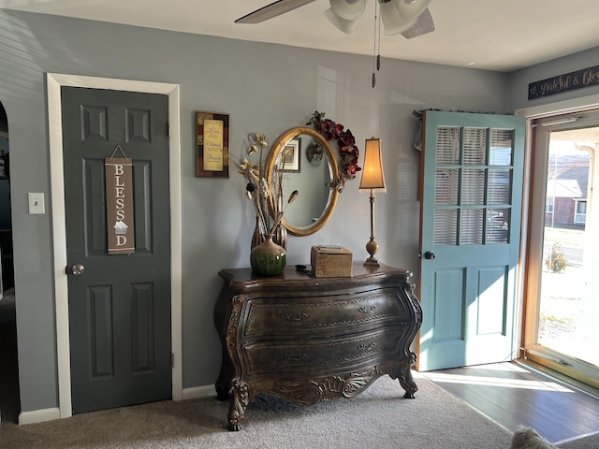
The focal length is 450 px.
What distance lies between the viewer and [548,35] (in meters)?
2.79

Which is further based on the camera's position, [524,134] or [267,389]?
[524,134]

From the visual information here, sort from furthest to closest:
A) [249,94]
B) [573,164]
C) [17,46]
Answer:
[573,164] → [249,94] → [17,46]

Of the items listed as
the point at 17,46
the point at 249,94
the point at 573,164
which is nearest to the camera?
the point at 17,46

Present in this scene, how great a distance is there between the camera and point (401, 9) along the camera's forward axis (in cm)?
167

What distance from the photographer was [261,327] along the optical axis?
256 cm

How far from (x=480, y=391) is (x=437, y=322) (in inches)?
22.0

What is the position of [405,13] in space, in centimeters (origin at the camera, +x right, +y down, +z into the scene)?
(40, -79, 167)

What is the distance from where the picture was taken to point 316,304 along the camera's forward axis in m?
2.66

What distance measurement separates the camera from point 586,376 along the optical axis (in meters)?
3.31

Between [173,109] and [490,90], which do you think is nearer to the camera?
[173,109]

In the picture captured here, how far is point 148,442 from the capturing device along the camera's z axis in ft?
7.93

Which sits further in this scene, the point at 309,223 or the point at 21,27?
the point at 309,223

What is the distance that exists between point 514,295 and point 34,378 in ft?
11.4

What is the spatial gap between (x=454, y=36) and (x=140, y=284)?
250cm

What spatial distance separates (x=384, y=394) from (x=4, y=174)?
5.27m

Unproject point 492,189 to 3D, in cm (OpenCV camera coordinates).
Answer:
(152, -28, 354)

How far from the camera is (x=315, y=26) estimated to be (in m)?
2.65

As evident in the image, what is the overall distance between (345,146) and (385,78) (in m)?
0.62

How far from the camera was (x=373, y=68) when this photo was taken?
10.6 ft

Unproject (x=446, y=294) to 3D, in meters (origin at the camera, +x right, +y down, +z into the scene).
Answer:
(1.14, 0.54, 3.47)

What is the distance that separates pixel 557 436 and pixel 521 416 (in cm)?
23

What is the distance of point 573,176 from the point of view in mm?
3484
